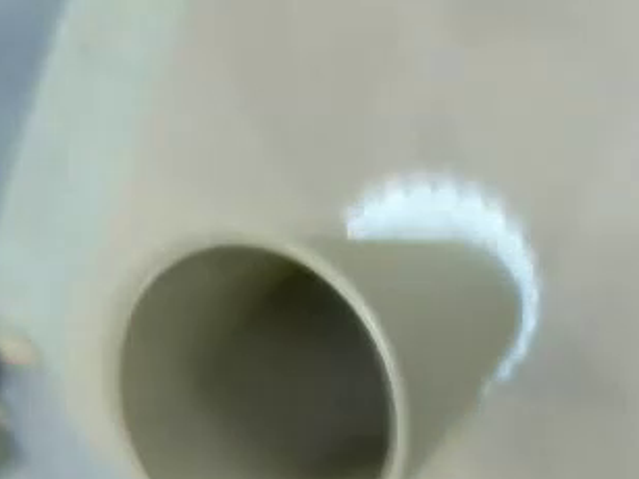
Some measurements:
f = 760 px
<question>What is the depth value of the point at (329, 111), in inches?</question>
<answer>13.4 in</answer>
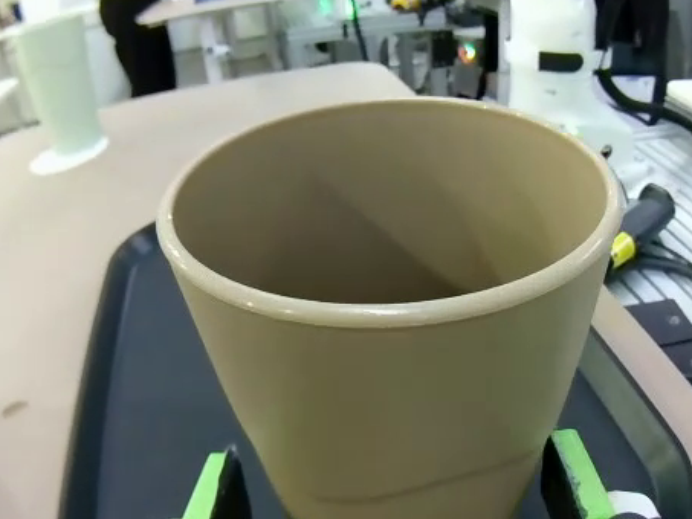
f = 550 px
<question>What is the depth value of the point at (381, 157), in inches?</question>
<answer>5.5 in</answer>
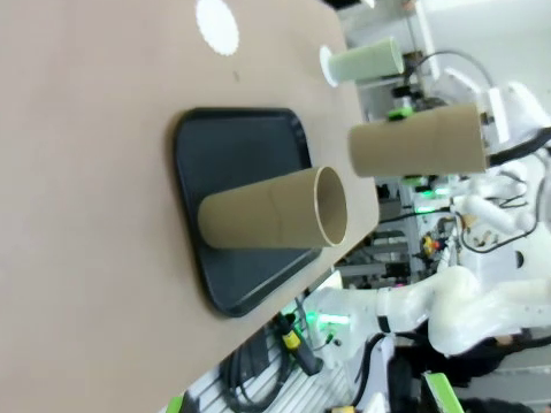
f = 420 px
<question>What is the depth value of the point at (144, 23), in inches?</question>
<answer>17.4 in</answer>
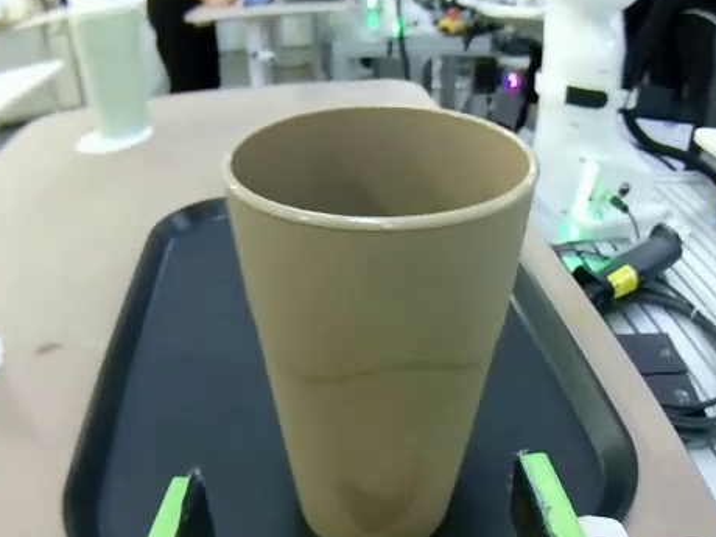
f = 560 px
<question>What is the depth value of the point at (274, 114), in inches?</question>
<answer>27.5 in</answer>
